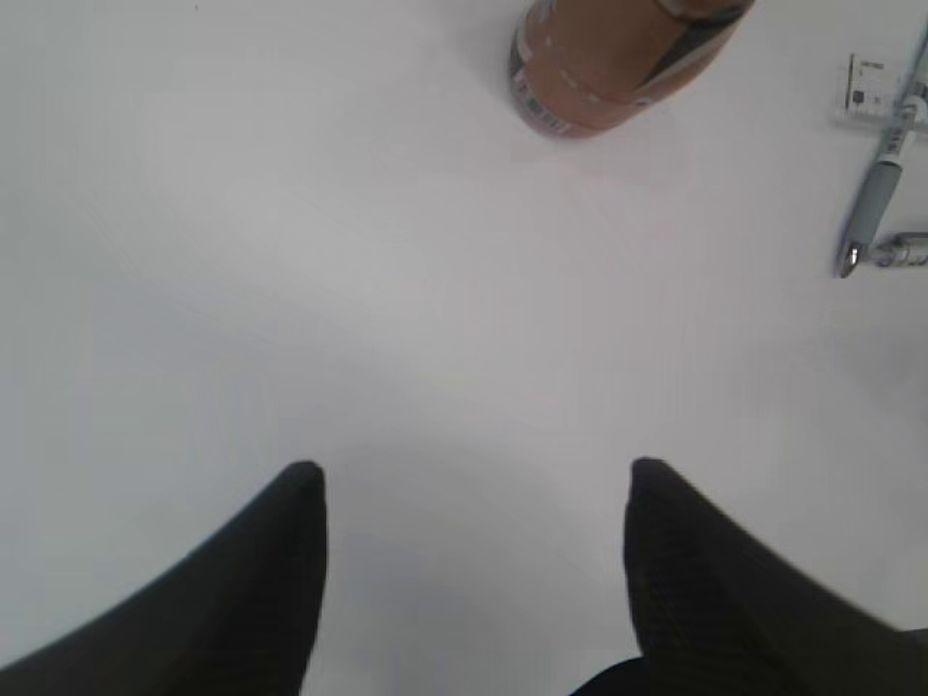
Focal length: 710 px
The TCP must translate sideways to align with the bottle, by 3.7 cm right.
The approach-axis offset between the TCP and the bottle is 14.4 cm.
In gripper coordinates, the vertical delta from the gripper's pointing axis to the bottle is 6.9 cm up.
